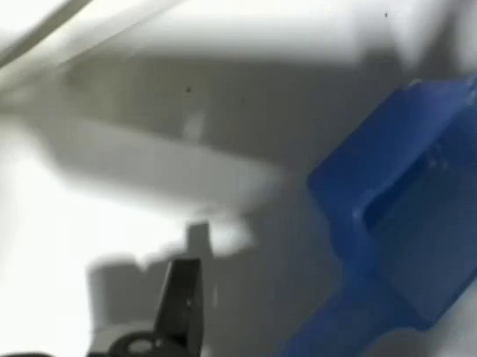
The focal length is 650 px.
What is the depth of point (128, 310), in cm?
20.8
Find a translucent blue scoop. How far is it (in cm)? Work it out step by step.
Location: (439, 188)
Edge pixels: (326, 157), (461, 293)
Span in pixels = √((461 - 326)² + (293 - 157)²) = 192 px
Real span ≈ 6.8 cm
Depth = focal length × real span / span in pixels = 650 × 6.8 / 192 = 23.0 cm
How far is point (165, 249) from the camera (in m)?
0.21
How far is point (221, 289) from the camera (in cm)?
22.6
